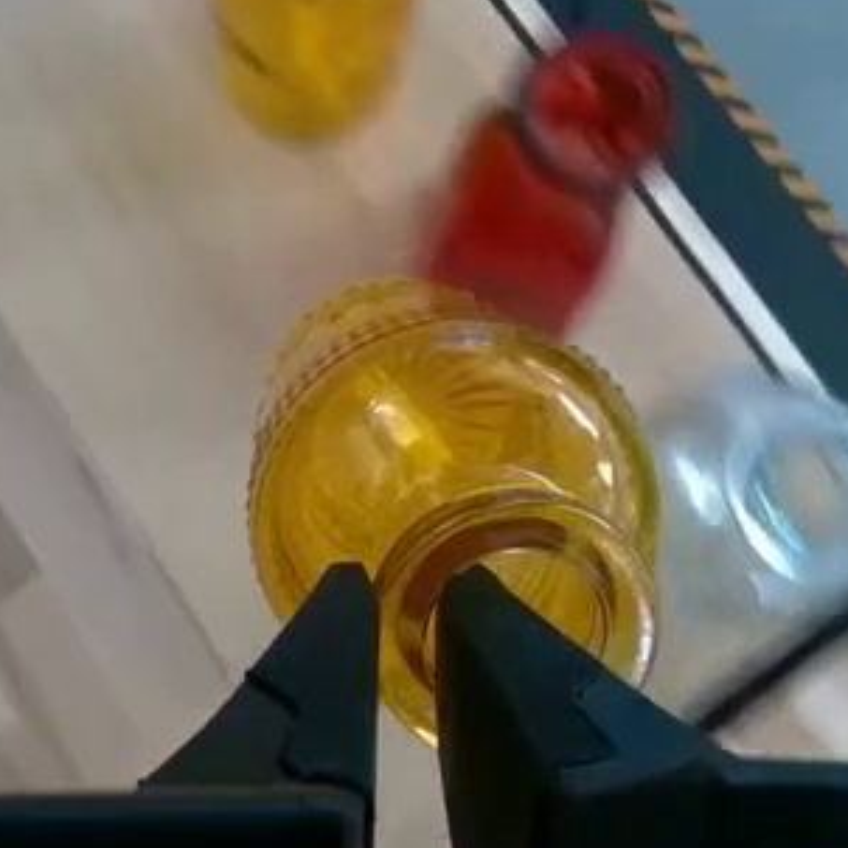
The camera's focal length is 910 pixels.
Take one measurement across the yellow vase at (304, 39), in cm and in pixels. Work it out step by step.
Actual size ~ 5.4 cm
Edge pixels: (223, 39), (405, 39)
Size in pixels = 405 - 223 = 182 px
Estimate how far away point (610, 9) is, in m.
1.348
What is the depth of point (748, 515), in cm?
19.5
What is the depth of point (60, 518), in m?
0.426
